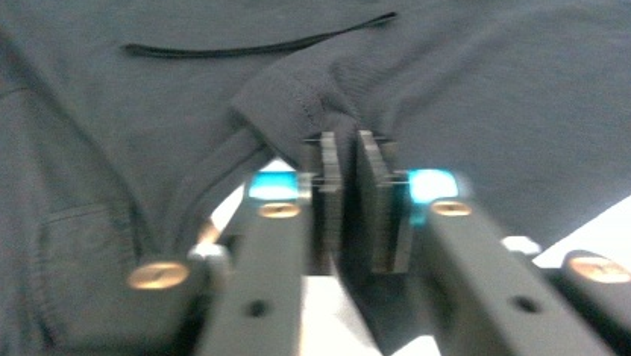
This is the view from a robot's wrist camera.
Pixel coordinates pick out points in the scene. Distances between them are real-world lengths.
d(the spot at pixel (580, 90), the spot at pixel (445, 29)): 6.8 cm.
nearer the camera, the spot at pixel (445, 29) or the spot at pixel (528, 284): The spot at pixel (528, 284).
the spot at pixel (481, 100) observed depth: 14.3 cm.
the spot at pixel (334, 108) depth from viewpoint: 13.6 cm.
3D distance between the spot at pixel (481, 100) and the spot at pixel (334, 108): 6.6 cm.
lens-to-spot at pixel (580, 90) distance: 14.8 cm.
the spot at pixel (410, 46) depth from viewpoint: 16.2 cm.
